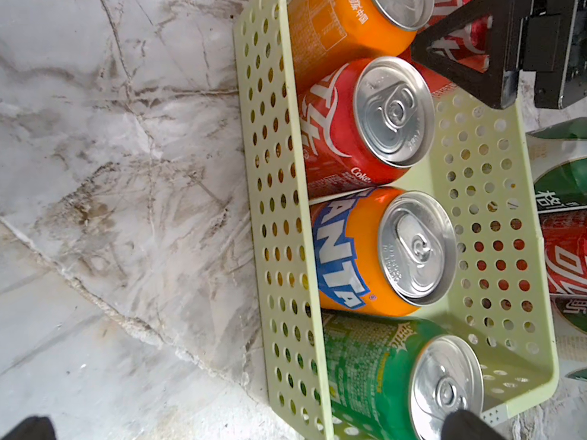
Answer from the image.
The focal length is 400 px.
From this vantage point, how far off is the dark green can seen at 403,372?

19.3 centimeters

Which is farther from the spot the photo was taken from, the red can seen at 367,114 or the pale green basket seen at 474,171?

the pale green basket

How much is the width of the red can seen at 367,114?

7.1 centimeters

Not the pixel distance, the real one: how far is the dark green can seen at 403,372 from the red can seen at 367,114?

11.8 centimeters

